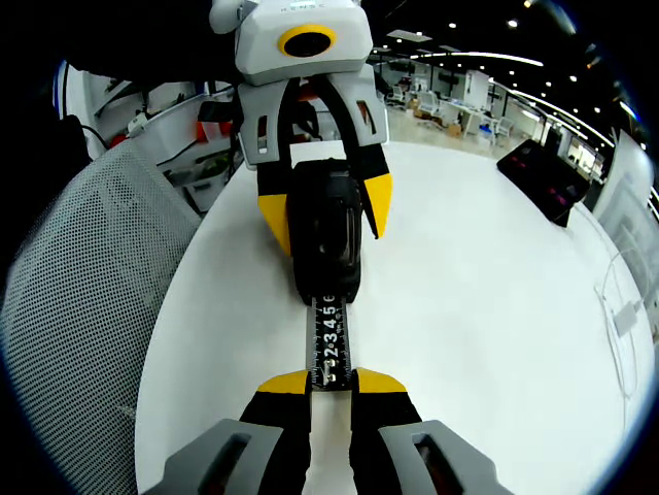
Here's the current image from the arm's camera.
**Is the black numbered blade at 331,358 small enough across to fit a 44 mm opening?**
Yes.

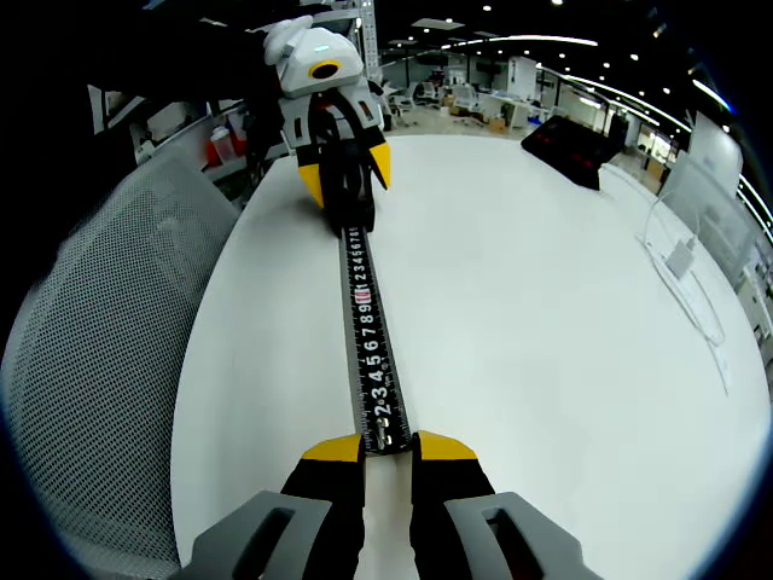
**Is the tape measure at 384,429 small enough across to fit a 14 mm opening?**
No.

